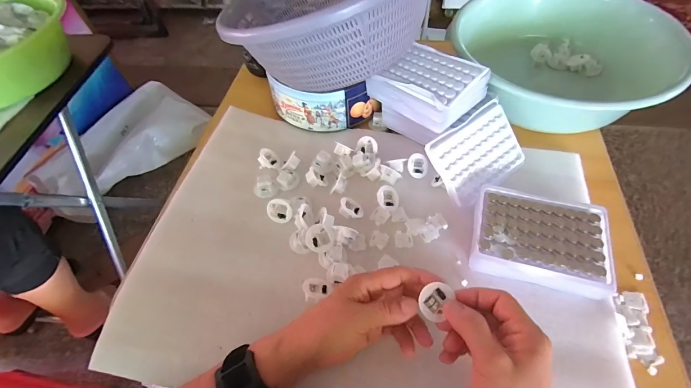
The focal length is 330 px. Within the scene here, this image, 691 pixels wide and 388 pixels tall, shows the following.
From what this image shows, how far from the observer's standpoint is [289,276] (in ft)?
1.240

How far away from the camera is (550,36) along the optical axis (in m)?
0.542

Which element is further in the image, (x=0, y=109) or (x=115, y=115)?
(x=115, y=115)

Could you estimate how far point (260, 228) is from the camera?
41.6 centimetres

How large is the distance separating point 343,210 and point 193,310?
0.199 meters

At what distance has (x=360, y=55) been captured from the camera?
14.89 inches

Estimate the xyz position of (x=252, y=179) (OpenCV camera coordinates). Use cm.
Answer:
(-12.8, -2.0, 45.3)

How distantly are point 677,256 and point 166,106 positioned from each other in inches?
79.58

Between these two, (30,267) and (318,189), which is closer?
(318,189)

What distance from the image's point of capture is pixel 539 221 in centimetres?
35.6

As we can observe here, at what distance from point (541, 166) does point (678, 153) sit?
1.354 metres

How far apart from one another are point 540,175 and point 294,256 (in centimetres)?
34.0

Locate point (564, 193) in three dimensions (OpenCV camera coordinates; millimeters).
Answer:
(281, 0, 423)

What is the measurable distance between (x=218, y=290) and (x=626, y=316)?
0.427m

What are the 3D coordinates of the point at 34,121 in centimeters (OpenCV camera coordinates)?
(-60.1, -14.1, 63.8)

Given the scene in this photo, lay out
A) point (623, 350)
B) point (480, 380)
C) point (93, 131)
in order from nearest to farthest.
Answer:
1. point (480, 380)
2. point (623, 350)
3. point (93, 131)

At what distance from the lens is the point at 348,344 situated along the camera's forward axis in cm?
28.6

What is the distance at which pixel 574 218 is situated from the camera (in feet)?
1.170

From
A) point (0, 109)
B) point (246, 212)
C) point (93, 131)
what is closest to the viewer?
point (246, 212)

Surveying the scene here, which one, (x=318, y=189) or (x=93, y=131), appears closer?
(x=318, y=189)

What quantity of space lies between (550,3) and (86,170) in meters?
1.007

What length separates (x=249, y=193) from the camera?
1.450 feet

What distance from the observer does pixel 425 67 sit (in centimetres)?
43.0
